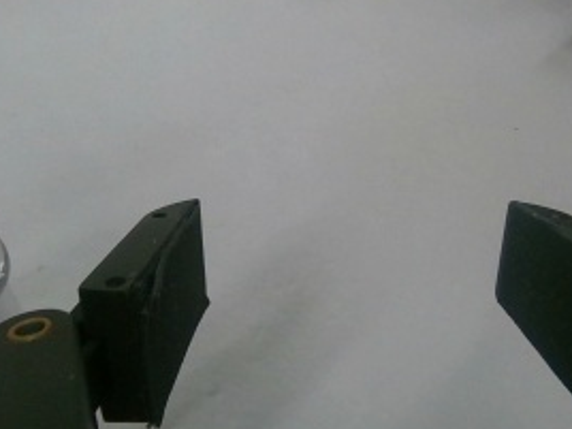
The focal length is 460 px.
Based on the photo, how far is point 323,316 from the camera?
16.1cm

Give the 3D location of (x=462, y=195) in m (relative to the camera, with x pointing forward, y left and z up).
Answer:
(0.208, -0.081, 0.009)

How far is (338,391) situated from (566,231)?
91 millimetres

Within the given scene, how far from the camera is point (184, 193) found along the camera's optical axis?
0.580 ft

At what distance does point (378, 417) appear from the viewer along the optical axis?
0.15 meters

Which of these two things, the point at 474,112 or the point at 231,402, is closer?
the point at 231,402

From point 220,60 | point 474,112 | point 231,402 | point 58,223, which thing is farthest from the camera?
point 474,112

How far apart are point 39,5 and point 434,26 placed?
21.4 cm

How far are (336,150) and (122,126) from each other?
89 mm

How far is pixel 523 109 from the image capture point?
0.26 metres

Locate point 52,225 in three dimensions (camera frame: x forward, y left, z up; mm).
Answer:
(159, 78, -4)

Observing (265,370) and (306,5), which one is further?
(306,5)

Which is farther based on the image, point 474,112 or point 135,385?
point 474,112

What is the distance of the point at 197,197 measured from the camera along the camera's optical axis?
17.7 centimetres

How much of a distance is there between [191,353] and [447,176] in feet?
0.46

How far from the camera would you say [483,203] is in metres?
0.21

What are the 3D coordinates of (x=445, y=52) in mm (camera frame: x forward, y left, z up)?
(269, -93, 95)

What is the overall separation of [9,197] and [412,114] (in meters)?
0.18

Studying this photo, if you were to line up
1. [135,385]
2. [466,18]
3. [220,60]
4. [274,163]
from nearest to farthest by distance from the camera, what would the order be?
[135,385] → [274,163] → [220,60] → [466,18]

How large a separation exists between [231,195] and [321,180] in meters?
0.04

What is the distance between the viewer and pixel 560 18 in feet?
1.07

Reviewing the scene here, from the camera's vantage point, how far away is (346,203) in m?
0.19

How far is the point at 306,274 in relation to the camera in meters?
0.17
